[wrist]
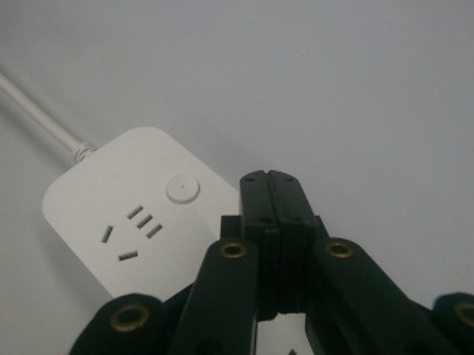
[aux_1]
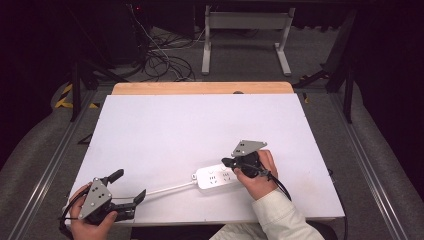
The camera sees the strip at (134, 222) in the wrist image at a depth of fourteen centimetres.
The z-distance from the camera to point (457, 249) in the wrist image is seventeen centimetres.
